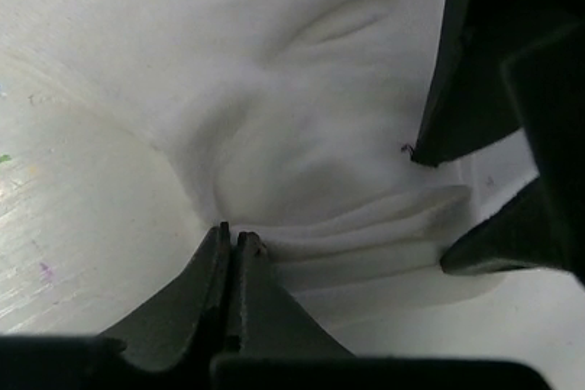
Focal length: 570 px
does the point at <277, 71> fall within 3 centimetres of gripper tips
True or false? False
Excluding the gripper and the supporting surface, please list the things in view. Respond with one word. Cloth
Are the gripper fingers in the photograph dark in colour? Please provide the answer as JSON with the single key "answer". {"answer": "yes"}
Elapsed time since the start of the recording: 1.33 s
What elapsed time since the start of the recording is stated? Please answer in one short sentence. The stated elapsed time is 1.33 s.
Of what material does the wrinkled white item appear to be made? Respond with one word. Fabric
